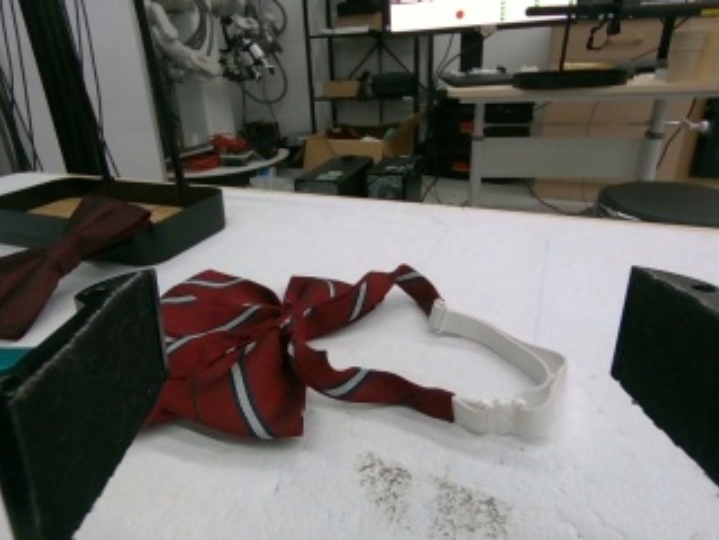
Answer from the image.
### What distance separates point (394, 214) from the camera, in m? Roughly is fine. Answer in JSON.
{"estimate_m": 0.4}

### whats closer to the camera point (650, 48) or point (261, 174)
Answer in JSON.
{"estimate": "point (650, 48)"}

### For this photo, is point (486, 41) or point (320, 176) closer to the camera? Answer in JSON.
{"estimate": "point (320, 176)"}

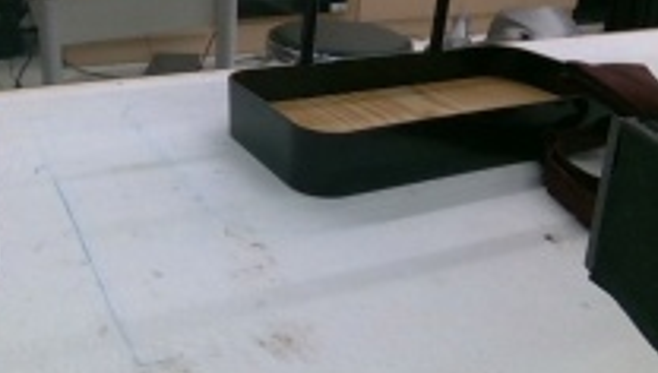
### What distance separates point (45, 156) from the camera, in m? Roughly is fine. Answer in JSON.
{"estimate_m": 0.3}

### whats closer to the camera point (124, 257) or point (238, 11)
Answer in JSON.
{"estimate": "point (124, 257)"}

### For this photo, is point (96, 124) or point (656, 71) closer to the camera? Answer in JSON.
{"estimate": "point (96, 124)"}

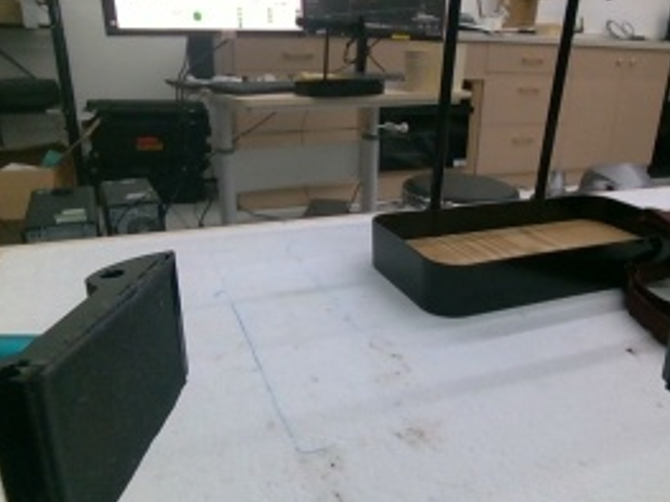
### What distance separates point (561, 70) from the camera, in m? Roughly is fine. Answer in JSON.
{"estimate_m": 0.4}

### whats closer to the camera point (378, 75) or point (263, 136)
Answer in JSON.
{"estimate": "point (378, 75)"}

